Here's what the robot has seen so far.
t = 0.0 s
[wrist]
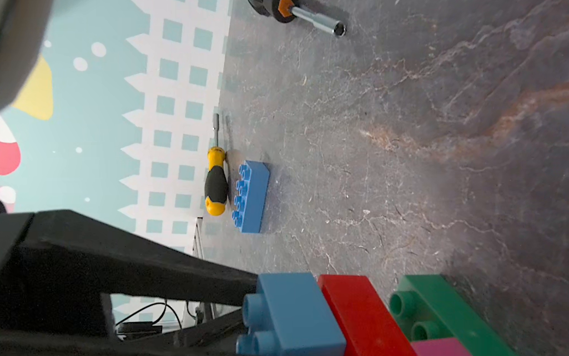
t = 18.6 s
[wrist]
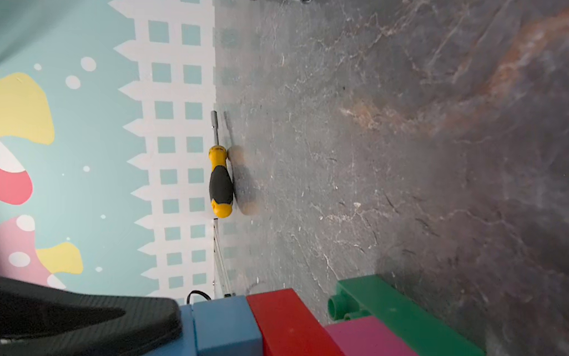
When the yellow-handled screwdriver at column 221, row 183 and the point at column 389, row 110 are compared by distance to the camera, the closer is the point at column 389, row 110.
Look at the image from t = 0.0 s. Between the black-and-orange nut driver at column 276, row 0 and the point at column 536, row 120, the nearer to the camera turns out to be the point at column 536, row 120.
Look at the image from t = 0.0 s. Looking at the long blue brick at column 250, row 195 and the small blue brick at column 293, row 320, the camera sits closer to the small blue brick.
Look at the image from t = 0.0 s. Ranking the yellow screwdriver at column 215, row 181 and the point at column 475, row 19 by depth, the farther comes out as the yellow screwdriver at column 215, row 181.
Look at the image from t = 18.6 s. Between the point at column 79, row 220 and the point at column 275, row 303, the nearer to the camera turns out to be the point at column 275, row 303.
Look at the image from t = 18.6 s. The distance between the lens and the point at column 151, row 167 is 75 centimeters.
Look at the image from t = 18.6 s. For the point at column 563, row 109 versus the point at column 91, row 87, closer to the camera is the point at column 563, row 109.
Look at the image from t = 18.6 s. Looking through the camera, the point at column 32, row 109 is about 67 centimeters away.
